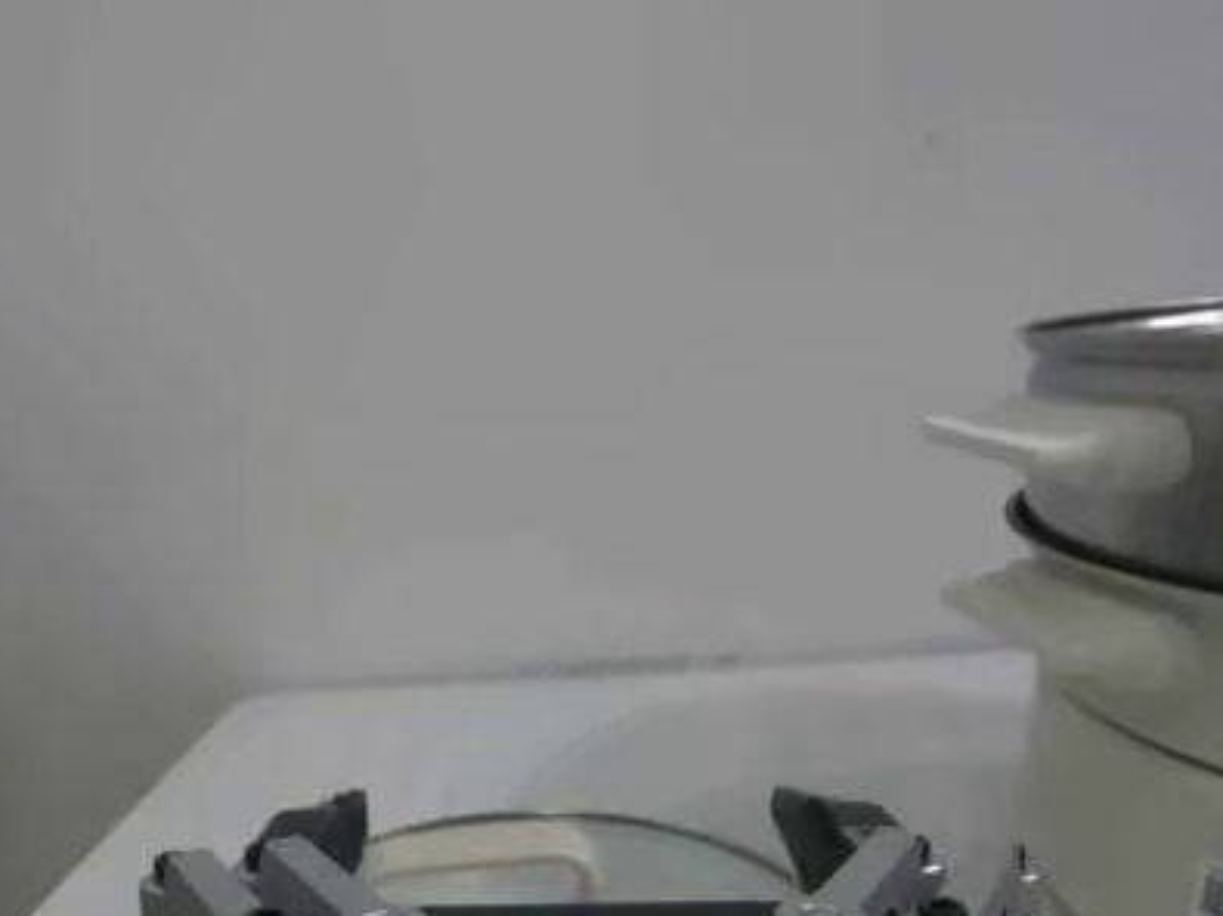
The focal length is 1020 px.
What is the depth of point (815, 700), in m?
0.619
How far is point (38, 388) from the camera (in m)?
0.689
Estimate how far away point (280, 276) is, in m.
0.659
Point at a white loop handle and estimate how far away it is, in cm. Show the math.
Pixel: (1106, 447)
Edge pixels: (923, 431), (1192, 454)
Span in the image = √((1192 - 923)² + (454 - 431)²) = 270 px
Actual span ≈ 8.6 cm
Depth = focal length · actual span / span in the image = 1020 · 8.6 / 270 = 32.5 cm
